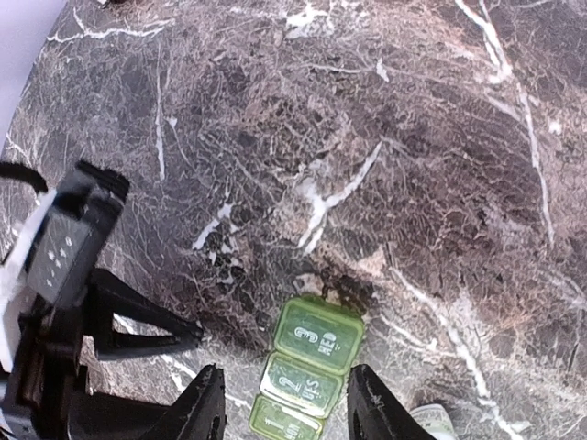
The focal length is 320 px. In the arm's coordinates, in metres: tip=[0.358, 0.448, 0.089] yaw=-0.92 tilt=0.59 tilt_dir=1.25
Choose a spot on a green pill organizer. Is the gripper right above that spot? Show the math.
Green pill organizer: pixel (316, 334)
Where the gripper would land: (323, 336)
Gap right in the picture ≈ -0.003 m
Gap up in the picture ≈ 0.001 m
Picture right, in the arm's axes = (cos(yaw), sin(yaw)) = (cos(-0.92), sin(-0.92)) = (0.606, -0.796)
Picture up, in the arm's axes = (-sin(yaw), cos(yaw)) = (0.796, 0.606)
Move = gap right * picture right + gap up * picture up = -0.003 * (0.606, -0.796) + 0.001 * (0.796, 0.606) = (-0.001, 0.003) m
Goal = tip + move = (0.358, 0.448) + (-0.001, 0.003) = (0.357, 0.451) m
Distance to move = sqrt((-0.001)^2 + 0.003^2) = 0.003 m
Lined up (within 0.02 m)? 0.003 < 0.02, so yes
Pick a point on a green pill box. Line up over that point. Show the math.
Green pill box: pixel (292, 382)
Where the gripper would land: (323, 336)
Gap right in the picture ≈ -0.016 m
Gap up in the picture ≈ -0.027 m
Picture right, in the arm's axes = (cos(yaw), sin(yaw)) = (cos(-0.92), sin(-0.92)) = (0.606, -0.796)
Picture up, in the arm's axes = (-sin(yaw), cos(yaw)) = (0.796, 0.606)
Move = gap right * picture right + gap up * picture up = -0.016 * (0.606, -0.796) + (-0.027) * (0.796, 0.606) = (-0.031, -0.004) m
Goal = tip + move = (0.358, 0.448) + (-0.031, -0.004) = (0.327, 0.444) m
Distance to move = sqrt((-0.031)^2 + (-0.004)^2) = 0.031 m
Already lined up (within 0.02 m)? 0.031 >= 0.02, so no
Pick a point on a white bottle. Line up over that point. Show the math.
White bottle: pixel (431, 417)
Where the gripper would land: (323, 336)
Gap right in the picture ≈ 0.056 m
Gap up in the picture ≈ -0.047 m
Picture right, in the arm's axes = (cos(yaw), sin(yaw)) = (cos(-0.92), sin(-0.92)) = (0.606, -0.796)
Picture up, in the arm's axes = (-sin(yaw), cos(yaw)) = (0.796, 0.606)
Move = gap right * picture right + gap up * picture up = 0.056 * (0.606, -0.796) + (-0.047) * (0.796, 0.606) = (-0.003, -0.073) m
Goal = tip + move = (0.358, 0.448) + (-0.003, -0.073) = (0.355, 0.375) m
Distance to move = sqrt((-0.003)^2 + (-0.073)^2) = 0.073 m
Already lined up (within 0.02 m)? 0.073 >= 0.02, so no
